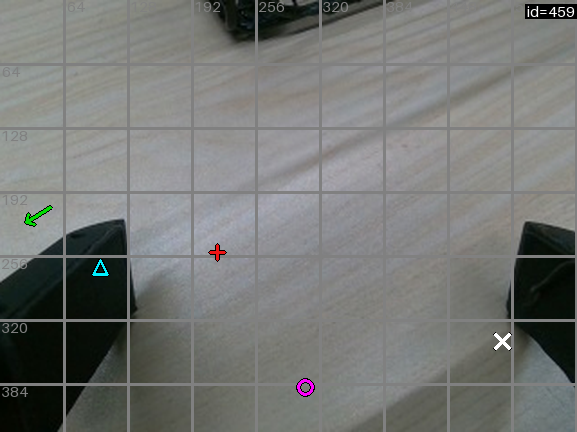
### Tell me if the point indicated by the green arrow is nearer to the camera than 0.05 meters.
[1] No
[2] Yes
1

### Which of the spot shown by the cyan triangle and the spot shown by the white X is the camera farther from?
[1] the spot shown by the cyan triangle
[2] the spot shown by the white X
2

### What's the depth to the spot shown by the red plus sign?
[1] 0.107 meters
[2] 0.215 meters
1

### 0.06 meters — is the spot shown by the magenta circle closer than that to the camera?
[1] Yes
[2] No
2

